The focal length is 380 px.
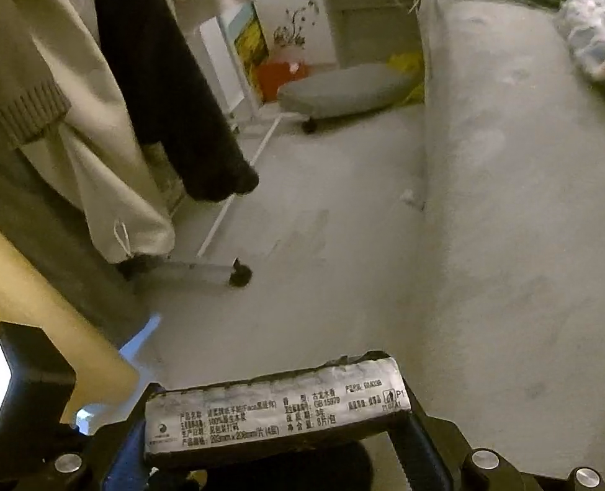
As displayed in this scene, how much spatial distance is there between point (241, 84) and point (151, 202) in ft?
3.071

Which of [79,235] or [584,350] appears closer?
[584,350]

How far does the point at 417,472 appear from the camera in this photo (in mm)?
81

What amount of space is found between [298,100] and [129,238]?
852 millimetres

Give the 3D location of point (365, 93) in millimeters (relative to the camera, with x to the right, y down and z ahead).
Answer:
(216, -511, 1202)

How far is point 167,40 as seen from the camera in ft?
1.388

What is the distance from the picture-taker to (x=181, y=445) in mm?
81

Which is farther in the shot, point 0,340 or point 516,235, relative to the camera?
point 516,235

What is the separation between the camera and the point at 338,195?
3.212 ft

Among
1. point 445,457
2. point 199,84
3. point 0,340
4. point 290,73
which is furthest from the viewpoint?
point 290,73

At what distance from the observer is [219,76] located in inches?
47.97

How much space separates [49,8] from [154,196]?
1.069ft

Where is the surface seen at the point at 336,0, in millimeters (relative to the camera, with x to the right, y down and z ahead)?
(157, -1046, 1379)

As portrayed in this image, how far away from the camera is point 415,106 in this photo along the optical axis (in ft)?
4.081

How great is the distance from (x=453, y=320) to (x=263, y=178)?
945mm

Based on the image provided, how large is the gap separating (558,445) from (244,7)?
1611mm

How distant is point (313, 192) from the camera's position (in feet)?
3.320

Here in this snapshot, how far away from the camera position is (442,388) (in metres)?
0.191

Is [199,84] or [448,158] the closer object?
[448,158]

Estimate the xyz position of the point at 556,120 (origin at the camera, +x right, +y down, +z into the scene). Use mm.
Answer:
(262, -135, 314)

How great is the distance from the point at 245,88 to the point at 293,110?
0.795 feet

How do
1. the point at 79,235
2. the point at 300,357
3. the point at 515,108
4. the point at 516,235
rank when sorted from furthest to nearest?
the point at 300,357 > the point at 79,235 > the point at 515,108 > the point at 516,235

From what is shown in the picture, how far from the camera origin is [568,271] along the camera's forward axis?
198 millimetres
